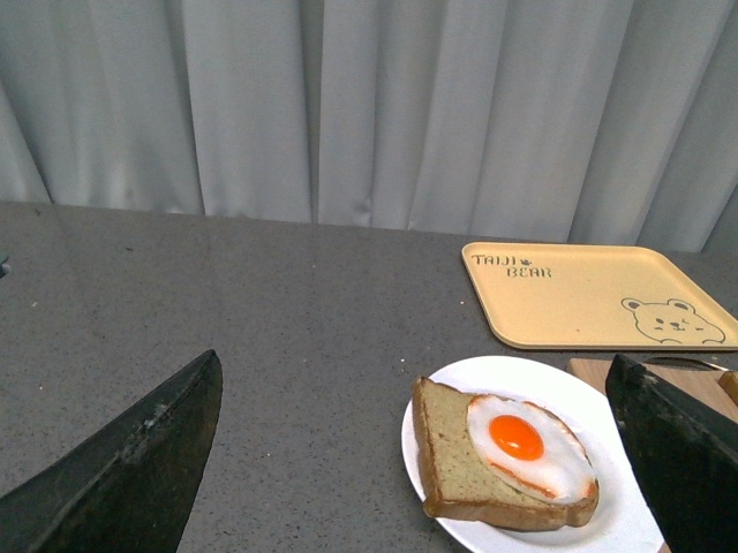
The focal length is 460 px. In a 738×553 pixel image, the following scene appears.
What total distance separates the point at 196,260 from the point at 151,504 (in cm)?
60.9

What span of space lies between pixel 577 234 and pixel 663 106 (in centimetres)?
21.4

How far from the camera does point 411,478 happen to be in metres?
0.339

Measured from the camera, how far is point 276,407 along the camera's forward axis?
16.73 inches

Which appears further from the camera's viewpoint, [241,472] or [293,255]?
[293,255]

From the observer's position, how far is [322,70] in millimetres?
607

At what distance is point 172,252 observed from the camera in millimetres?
658

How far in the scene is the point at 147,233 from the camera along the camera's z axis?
70.8 cm

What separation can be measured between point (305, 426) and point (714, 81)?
0.693 m

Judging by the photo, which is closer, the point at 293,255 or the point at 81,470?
the point at 81,470

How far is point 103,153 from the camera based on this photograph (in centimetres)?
71.9

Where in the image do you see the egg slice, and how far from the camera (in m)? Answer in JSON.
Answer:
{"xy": [509, 461], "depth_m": 0.346}

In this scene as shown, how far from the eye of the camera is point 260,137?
2.211 ft

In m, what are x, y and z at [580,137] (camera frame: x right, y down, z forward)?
(0.299, -0.205, 0.645)

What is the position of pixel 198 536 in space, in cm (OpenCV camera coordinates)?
(-11.9, 17.9, 32.2)

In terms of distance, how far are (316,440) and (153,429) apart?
342mm

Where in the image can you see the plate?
(599, 414)

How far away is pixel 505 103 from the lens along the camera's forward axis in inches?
24.71

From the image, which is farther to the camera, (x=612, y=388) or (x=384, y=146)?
(x=384, y=146)
